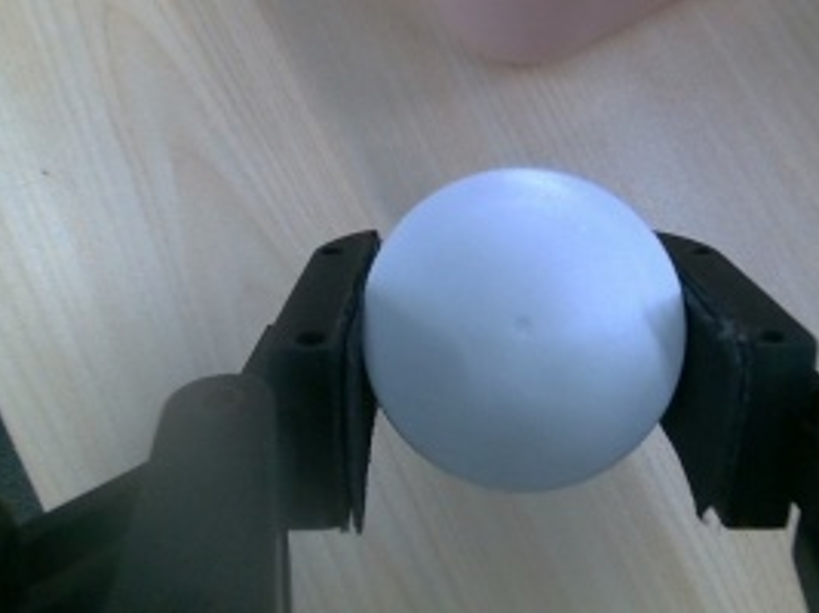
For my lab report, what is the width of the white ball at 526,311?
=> 0.041 m
